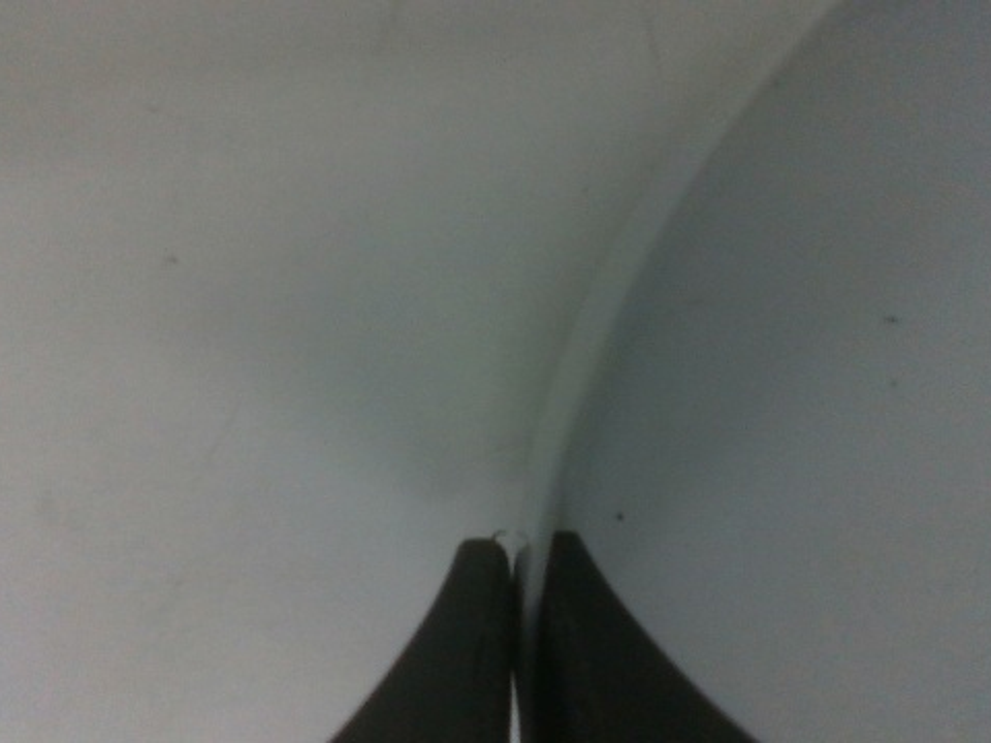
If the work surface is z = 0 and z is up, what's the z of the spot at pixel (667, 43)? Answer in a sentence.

Its height is 0.0 inches.

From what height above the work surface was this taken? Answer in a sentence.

The camera is at 4.7 inches.

